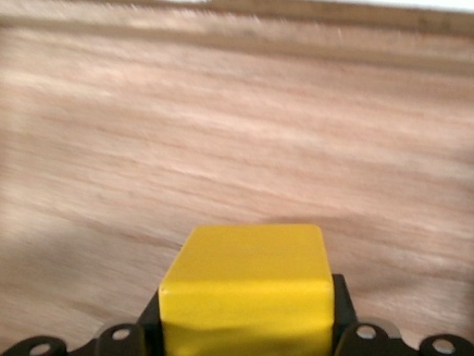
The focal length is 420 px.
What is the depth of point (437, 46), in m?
0.149
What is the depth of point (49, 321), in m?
0.242
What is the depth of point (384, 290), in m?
0.204
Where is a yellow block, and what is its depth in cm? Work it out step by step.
Location: (247, 290)
Edges: (162, 318), (333, 318)
Span in the image = 333 - 162 = 171 px
Actual span ≈ 4.9 cm
Distance from the camera = focal length * actual span / span in the image = 420 * 4.9 / 171 = 12.0 cm
